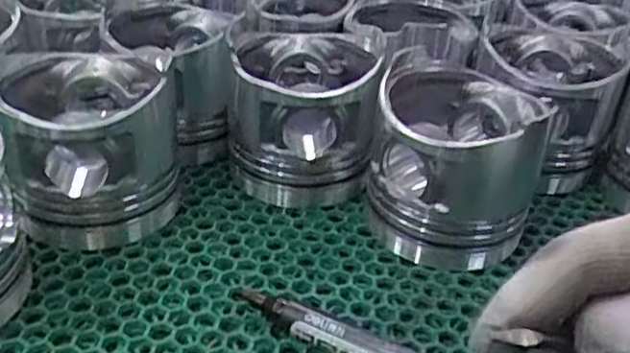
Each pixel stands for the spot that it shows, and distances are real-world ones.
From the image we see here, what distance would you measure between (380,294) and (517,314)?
12.4cm

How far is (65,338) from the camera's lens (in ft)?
0.978

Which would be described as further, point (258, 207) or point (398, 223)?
point (258, 207)

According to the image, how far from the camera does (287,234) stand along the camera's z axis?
0.366 meters

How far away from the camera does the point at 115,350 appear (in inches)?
11.52

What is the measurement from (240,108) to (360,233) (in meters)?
0.096

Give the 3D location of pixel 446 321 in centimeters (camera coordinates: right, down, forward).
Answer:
(6.3, 7.0, 32.2)

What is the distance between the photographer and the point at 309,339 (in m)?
0.295

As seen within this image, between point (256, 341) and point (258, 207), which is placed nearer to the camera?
point (256, 341)

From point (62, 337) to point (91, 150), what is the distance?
0.286ft

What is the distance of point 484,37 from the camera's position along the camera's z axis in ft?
1.333

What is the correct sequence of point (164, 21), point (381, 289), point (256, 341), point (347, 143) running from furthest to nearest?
point (164, 21) → point (347, 143) → point (381, 289) → point (256, 341)

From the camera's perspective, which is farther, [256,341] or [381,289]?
[381,289]

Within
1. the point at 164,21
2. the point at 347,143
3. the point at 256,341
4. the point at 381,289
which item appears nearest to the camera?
the point at 256,341

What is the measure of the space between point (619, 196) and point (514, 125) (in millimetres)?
118

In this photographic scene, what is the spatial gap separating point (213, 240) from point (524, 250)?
0.171 meters

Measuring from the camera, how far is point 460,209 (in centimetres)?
34.5

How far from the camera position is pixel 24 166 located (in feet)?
1.062

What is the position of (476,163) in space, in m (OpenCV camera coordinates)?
(0.076, -0.006, 0.313)

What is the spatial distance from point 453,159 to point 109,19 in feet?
0.759

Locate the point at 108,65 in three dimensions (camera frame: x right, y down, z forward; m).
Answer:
(-0.115, -0.062, 0.370)

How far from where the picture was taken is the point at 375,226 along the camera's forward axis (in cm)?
36.6

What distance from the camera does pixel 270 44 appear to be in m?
0.408
